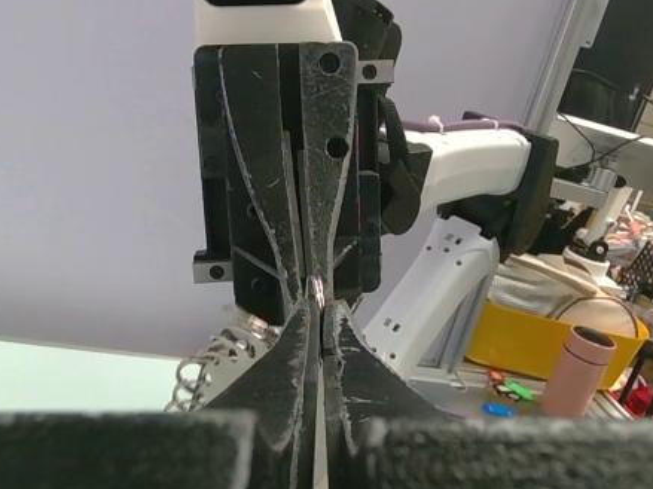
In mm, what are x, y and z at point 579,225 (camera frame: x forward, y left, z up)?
(1439, -629, 48)

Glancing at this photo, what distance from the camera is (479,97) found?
2.530 ft

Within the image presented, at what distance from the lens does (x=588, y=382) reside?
821 mm

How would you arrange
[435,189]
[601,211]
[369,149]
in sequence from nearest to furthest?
[369,149], [435,189], [601,211]

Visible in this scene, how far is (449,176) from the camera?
45.0 centimetres

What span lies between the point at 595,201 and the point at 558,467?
1052mm

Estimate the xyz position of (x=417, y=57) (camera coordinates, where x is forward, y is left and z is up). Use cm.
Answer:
(73.5, -11.5, 23.8)

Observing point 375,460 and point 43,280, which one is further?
point 43,280

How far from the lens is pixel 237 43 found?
0.231m

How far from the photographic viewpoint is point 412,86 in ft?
2.455

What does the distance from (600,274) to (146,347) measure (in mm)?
1022

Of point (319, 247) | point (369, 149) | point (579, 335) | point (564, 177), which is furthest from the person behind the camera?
point (564, 177)

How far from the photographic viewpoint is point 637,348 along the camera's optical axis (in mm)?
911

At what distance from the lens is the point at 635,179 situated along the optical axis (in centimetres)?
97.7

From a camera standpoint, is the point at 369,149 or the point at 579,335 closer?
the point at 369,149

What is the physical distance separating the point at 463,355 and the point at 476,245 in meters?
0.410

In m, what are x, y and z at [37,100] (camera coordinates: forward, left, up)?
(0.680, 0.340, 0.170)

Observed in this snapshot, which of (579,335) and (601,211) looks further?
(601,211)

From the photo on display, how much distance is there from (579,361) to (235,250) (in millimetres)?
734

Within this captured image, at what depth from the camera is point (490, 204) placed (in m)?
0.546

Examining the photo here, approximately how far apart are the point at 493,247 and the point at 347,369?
47.0cm

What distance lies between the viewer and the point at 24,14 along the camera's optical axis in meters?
0.643

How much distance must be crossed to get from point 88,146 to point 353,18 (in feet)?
1.692
